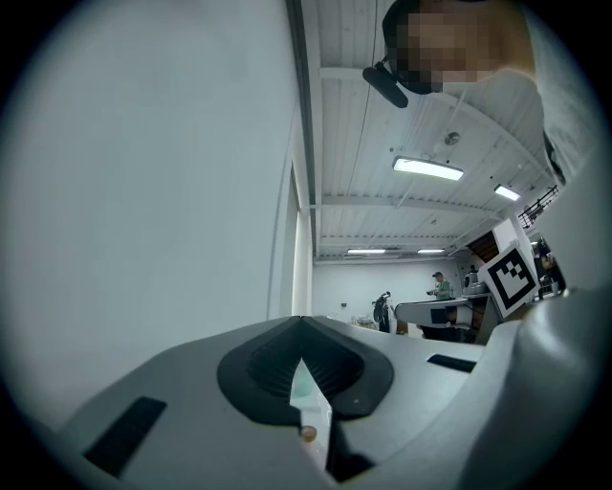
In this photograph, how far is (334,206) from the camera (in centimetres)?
253.1

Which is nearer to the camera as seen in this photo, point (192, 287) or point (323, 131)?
point (192, 287)

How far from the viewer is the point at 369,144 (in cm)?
157.1

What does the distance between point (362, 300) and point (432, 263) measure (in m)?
3.267

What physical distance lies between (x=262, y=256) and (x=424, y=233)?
17.007 feet

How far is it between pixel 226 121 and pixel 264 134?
0.143 metres

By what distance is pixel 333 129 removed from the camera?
4.713ft

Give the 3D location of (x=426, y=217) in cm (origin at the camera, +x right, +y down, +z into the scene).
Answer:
(304.9, -68.8, 301.2)

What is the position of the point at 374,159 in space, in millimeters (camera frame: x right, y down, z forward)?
(977, -1220, 1770)

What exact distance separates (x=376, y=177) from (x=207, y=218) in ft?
8.339

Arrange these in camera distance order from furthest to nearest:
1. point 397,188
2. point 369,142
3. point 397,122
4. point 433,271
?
point 433,271 → point 397,188 → point 369,142 → point 397,122

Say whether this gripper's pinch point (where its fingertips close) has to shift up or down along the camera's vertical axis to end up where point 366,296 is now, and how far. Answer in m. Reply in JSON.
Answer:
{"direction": "down", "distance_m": 1.702}

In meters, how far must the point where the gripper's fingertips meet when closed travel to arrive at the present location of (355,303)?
5.089

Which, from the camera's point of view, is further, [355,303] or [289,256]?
[355,303]

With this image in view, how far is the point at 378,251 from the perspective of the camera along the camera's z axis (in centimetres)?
427.2

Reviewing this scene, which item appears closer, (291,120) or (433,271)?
(291,120)

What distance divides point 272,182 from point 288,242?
4.134 feet

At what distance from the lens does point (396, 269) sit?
468.2 centimetres

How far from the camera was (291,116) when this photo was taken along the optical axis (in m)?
0.548

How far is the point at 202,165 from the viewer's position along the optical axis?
0.109 meters

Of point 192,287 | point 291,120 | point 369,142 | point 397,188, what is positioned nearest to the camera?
point 192,287

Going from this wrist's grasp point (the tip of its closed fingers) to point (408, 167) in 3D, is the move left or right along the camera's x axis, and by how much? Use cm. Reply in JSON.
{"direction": "right", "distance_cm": 128.2}

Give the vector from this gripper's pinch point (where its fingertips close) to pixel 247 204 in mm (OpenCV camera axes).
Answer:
(-96, -114, 94)

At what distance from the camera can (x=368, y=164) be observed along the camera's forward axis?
1.859 meters

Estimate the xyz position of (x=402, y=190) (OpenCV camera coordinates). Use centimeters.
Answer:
(178.0, -99.8, 229.1)

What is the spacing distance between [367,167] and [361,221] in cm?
159.7

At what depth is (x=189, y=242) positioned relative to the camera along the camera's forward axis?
0.103 metres
